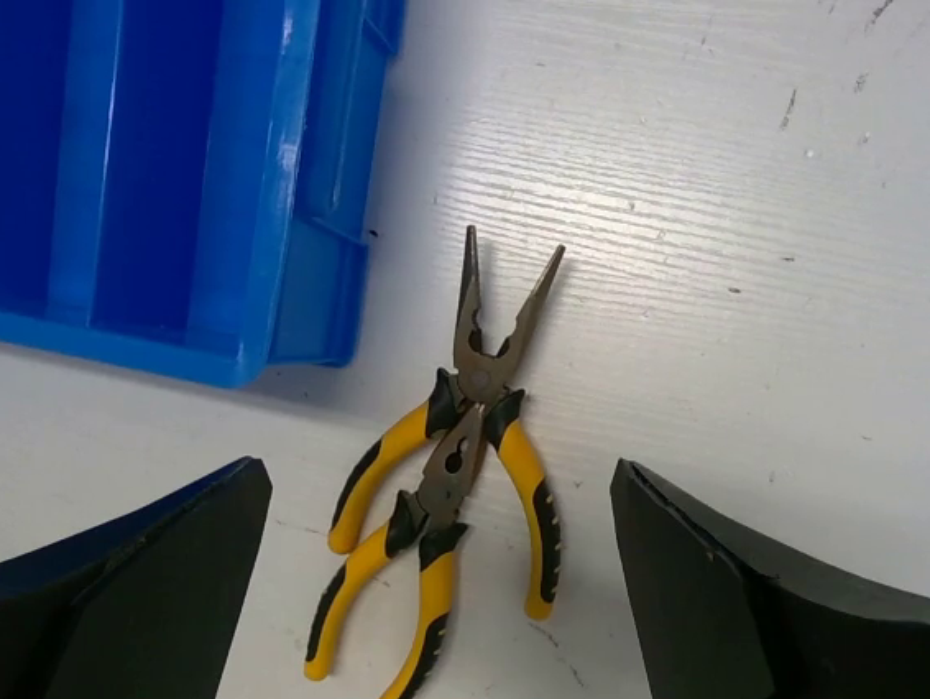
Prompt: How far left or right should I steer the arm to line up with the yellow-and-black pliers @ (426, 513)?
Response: 0.011 m to the left

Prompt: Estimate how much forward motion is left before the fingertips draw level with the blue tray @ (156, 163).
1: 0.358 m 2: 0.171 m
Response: 2

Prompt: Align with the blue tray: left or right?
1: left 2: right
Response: 1

